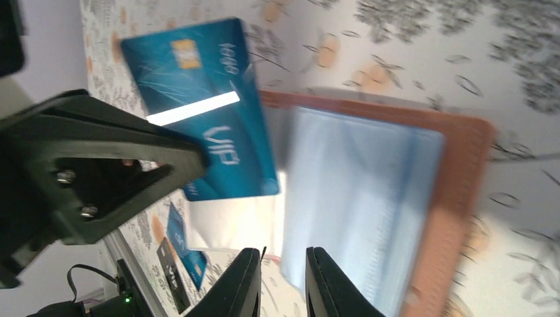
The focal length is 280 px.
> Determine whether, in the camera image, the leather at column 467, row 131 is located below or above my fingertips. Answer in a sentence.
The leather at column 467, row 131 appears above the fingertips in the camera image.
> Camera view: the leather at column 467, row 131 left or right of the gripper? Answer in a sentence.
Aligning the TCP with the leather at column 467, row 131 requires a shift to the right.
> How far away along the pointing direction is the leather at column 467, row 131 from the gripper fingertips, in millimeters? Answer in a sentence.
Along the gripper's pointing direction, the leather at column 467, row 131 lies ahead of the fingertips by 20mm.
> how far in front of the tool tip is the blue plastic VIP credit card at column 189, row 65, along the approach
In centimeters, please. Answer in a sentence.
The approach depth from the fingertips to the blue plastic VIP credit card at column 189, row 65 is about 4.9cm.
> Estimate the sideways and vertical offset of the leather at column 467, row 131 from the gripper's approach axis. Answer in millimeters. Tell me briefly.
The gripper should go 60mm right and 40mm up.
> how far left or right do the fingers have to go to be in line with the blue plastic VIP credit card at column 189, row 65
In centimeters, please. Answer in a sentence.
Laterally, the blue plastic VIP credit card at column 189, row 65 lies away from the gripper tips by 4.1cm left.
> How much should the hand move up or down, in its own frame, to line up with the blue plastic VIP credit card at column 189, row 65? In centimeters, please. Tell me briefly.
Shift 5.7cm up.
